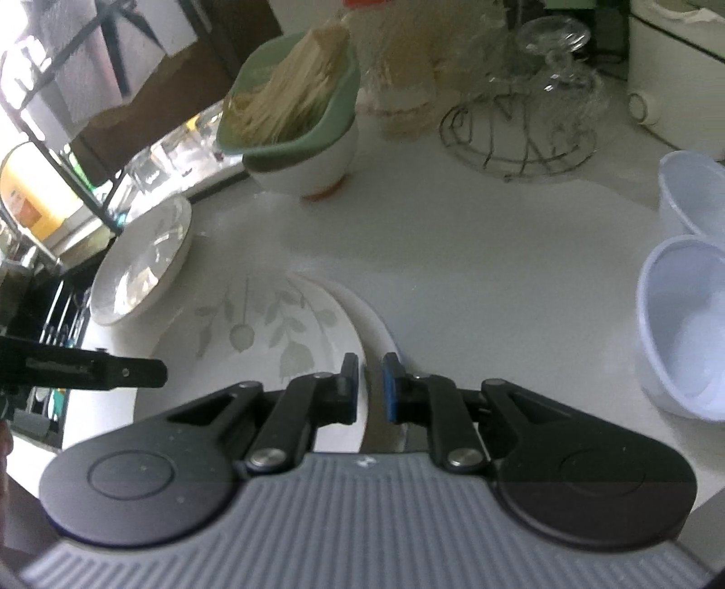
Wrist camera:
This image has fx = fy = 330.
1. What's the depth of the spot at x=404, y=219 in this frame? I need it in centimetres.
27.3
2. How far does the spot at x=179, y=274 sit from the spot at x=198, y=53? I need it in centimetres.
24.9
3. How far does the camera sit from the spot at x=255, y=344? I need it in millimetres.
227
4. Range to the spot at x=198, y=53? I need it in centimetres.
26.9
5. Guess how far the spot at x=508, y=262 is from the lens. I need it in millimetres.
222
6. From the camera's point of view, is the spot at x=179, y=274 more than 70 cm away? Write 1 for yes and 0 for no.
0
